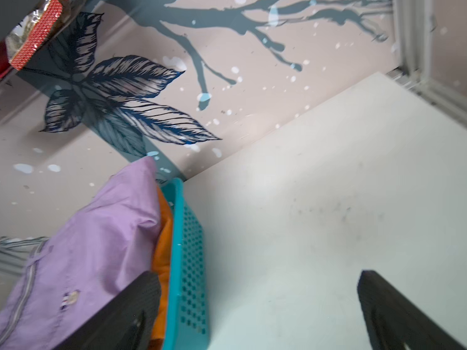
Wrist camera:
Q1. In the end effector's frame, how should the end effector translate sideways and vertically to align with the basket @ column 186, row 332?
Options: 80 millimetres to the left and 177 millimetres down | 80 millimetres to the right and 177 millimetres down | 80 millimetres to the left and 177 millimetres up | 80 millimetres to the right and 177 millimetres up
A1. 80 millimetres to the left and 177 millimetres down

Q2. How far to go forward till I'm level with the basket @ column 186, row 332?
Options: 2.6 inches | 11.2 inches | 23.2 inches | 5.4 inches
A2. 2.6 inches

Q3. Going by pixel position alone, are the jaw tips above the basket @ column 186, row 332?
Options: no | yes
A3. yes

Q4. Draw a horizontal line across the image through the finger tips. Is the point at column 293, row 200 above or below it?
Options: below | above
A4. above

